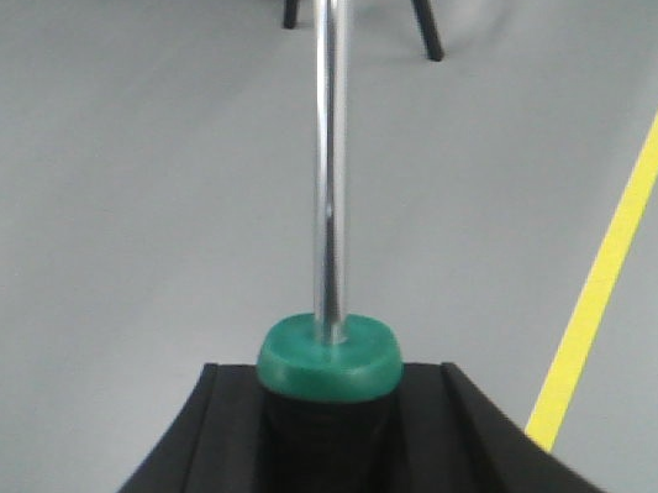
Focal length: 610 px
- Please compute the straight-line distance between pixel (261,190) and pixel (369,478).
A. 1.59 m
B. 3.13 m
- A
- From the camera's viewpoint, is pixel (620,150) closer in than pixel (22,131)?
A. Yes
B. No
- A
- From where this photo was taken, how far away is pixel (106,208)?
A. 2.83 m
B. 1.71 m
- B
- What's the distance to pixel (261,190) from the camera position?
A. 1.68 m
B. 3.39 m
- A
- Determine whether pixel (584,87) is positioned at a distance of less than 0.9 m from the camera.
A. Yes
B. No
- B
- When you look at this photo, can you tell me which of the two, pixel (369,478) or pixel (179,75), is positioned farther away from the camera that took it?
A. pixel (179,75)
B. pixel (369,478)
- A
